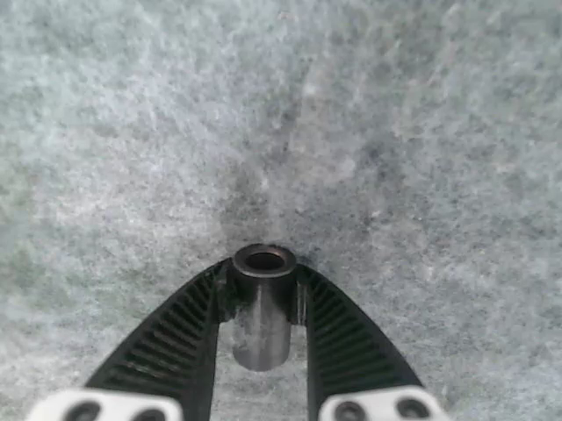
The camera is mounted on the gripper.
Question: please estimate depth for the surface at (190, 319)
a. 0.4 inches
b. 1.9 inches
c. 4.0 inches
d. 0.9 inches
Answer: c

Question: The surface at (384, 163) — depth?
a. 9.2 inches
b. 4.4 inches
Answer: b

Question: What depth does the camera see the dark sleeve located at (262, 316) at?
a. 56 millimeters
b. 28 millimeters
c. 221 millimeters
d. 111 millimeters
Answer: d

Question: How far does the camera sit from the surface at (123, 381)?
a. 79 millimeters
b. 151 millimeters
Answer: a

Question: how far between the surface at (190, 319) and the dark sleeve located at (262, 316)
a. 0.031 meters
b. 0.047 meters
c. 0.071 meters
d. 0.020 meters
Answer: d

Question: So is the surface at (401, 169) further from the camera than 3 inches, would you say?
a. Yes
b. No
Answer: a

